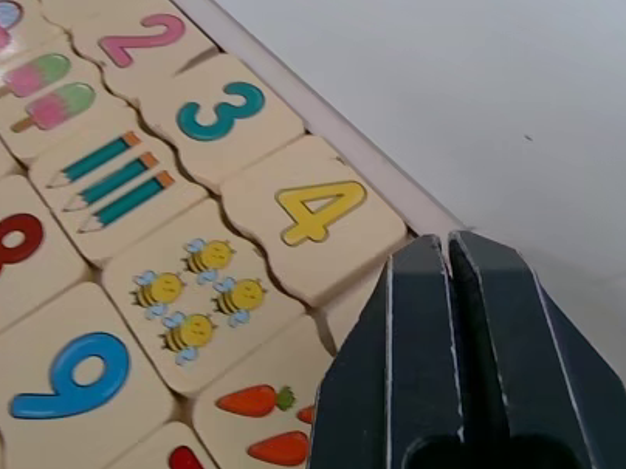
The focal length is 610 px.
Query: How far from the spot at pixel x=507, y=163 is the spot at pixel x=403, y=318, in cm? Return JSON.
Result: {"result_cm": 7.8}
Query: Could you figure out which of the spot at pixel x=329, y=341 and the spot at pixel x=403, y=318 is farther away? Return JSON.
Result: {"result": "spot at pixel x=329, y=341"}
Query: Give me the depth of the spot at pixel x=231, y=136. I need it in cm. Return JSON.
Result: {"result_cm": 14.2}
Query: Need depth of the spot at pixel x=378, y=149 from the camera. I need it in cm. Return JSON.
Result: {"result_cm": 14.3}
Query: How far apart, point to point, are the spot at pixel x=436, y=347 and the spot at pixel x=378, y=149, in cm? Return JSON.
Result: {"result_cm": 8.3}
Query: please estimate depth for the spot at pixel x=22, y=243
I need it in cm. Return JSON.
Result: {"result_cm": 13.4}
